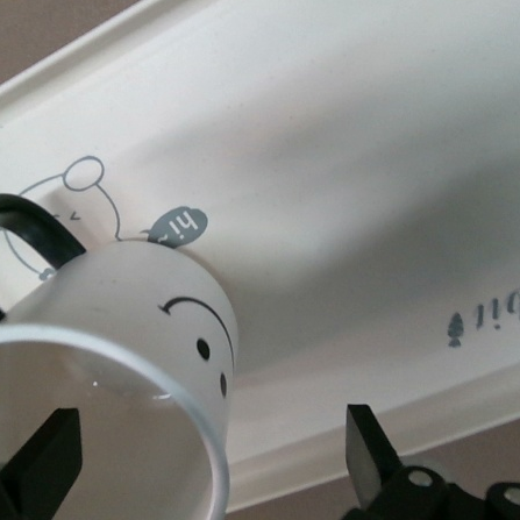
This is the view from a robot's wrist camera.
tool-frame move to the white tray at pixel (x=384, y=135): right 7 cm, up 10 cm and forward 2 cm
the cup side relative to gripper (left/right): left
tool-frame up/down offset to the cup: up 4 cm
